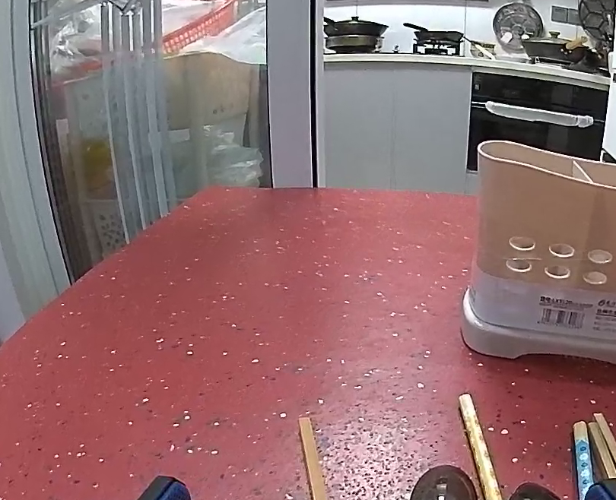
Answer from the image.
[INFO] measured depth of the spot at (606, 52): 1740 mm.
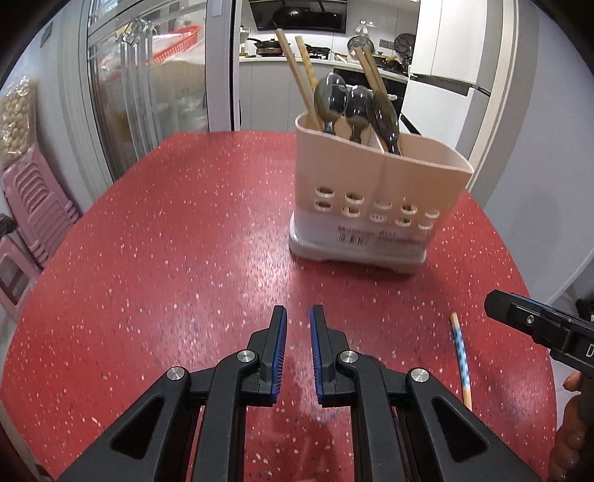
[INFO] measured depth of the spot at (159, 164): 389 mm.
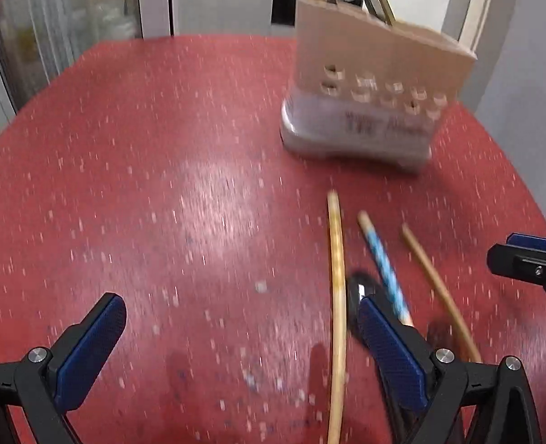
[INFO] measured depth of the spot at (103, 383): 116 mm.
